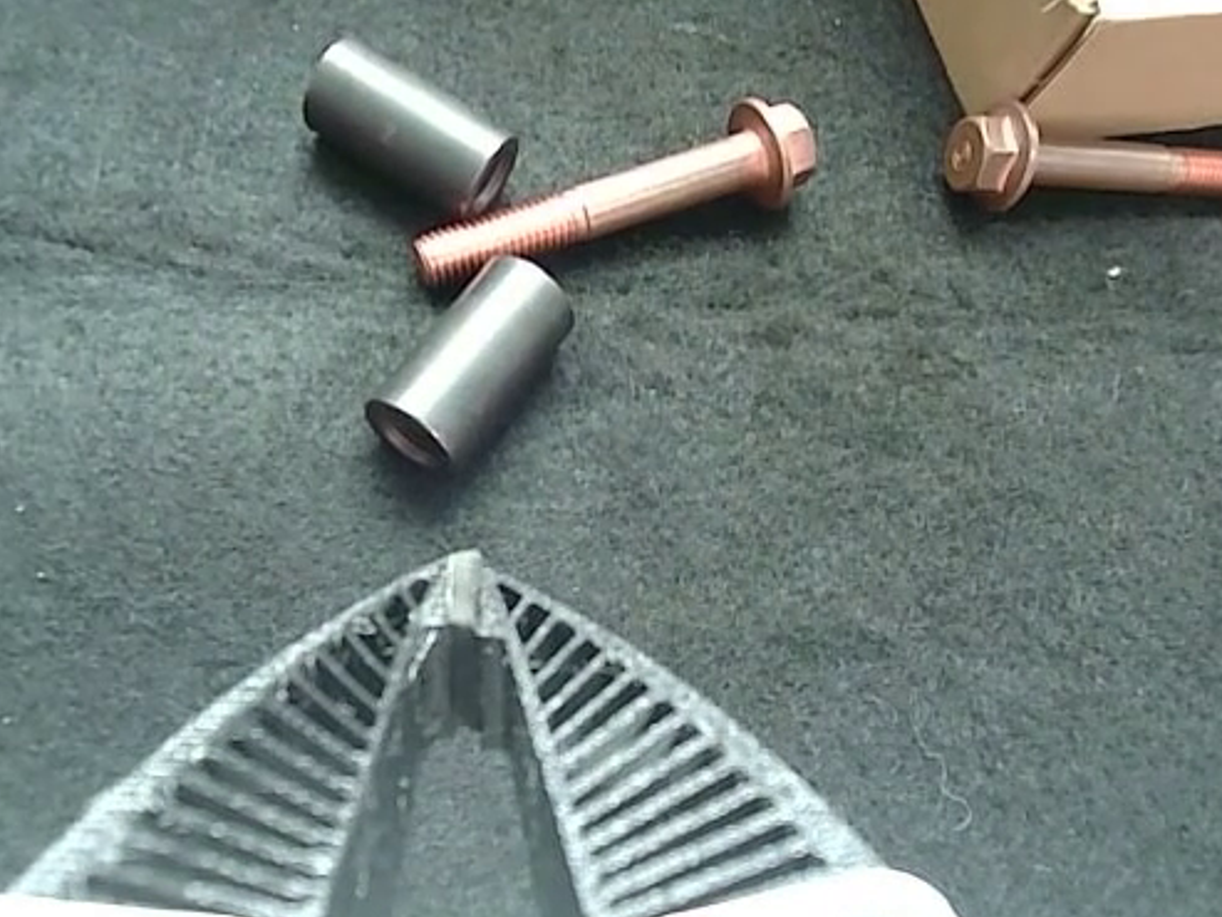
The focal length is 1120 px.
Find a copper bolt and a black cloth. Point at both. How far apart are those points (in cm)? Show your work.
Copper bolt: pixel (764, 162), depth: about 23.2 cm
Black cloth: pixel (995, 509), depth: about 22.3 cm
Offset in the image plane: about 8.3 cm
Depth offset = 23.2 - 22.3 = 0.9 cm
Distance = sqrt(offset in the image plane^2 + depth offset^2) = sqrt(8.3^2 + 0.9^2) = 8.3 cm
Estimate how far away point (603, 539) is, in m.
0.210
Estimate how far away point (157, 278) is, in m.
0.208
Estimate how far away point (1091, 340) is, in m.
0.243
